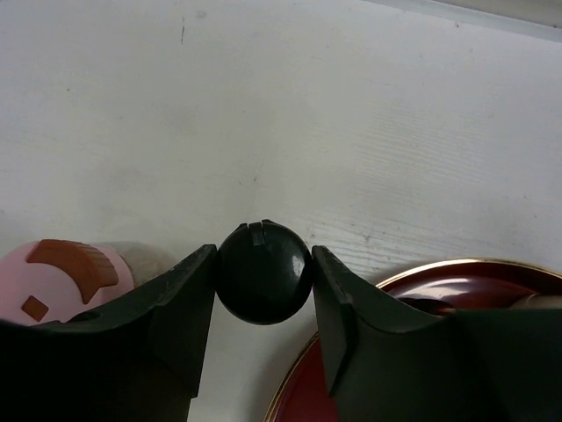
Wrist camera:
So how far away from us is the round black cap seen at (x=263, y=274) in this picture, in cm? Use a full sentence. From where the picture was taken, the round black cap seen at (x=263, y=274) is about 13.3cm away.
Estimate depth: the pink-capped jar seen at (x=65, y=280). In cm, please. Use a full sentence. Seen from the camera, the pink-capped jar seen at (x=65, y=280) lies at a depth of 13.1cm.
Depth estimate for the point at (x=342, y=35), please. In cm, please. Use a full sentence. From the viewpoint of this photo, the point at (x=342, y=35) is 27.8cm away.
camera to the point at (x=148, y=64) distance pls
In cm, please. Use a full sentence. From the viewpoint of this photo, the point at (x=148, y=64) is 26.5cm away.
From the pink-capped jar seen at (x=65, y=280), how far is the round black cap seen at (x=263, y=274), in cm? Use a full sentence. The distance from the pink-capped jar seen at (x=65, y=280) to the round black cap seen at (x=263, y=274) is 7.6cm.
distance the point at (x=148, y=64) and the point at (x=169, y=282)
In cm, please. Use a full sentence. Taking depth into account, the point at (x=148, y=64) and the point at (x=169, y=282) are 22.6cm apart.
